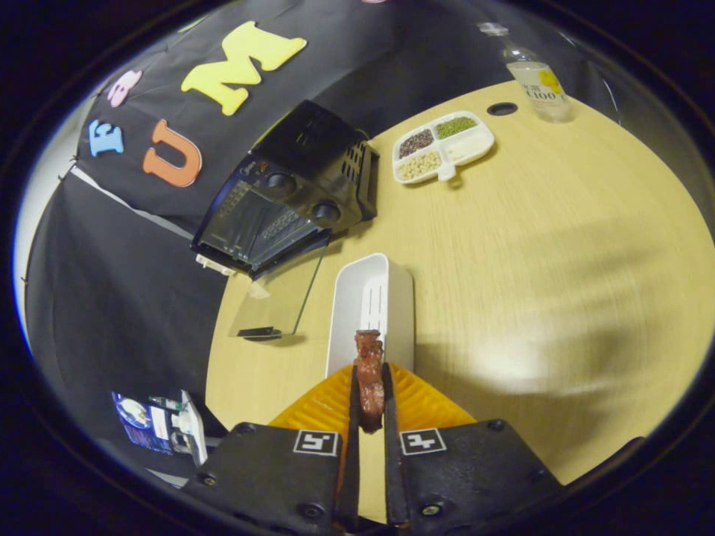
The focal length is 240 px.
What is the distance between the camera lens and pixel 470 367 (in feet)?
0.525

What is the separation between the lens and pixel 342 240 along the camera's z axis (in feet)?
1.259

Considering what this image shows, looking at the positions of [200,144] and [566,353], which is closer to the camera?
[566,353]

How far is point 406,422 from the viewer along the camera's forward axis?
7.3 cm

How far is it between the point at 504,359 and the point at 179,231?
47.10 inches

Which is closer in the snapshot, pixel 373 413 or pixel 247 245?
pixel 373 413

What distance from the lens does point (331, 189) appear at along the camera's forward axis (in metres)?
0.286

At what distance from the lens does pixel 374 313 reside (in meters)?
0.242

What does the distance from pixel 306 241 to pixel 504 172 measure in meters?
0.317

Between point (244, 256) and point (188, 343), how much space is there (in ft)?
2.128

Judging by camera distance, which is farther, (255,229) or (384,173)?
(255,229)

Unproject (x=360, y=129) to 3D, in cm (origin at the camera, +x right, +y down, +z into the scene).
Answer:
(0.0, -42.3, 53.8)

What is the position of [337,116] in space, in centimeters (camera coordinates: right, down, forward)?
(-4.8, -35.6, 39.3)

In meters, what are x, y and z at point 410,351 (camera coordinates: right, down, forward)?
(0.045, 0.084, 0.193)

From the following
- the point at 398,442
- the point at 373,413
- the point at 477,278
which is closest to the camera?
the point at 398,442

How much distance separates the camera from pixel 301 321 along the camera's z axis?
354 mm

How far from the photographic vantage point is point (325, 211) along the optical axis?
29.9 centimetres

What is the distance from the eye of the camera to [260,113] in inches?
19.20

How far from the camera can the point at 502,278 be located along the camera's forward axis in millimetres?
179

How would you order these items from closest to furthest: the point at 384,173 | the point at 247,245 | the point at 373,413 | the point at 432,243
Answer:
the point at 373,413 → the point at 432,243 → the point at 384,173 → the point at 247,245

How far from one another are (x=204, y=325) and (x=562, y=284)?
43.74 inches

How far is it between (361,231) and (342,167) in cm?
11.7

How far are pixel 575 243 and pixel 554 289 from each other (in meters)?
0.053
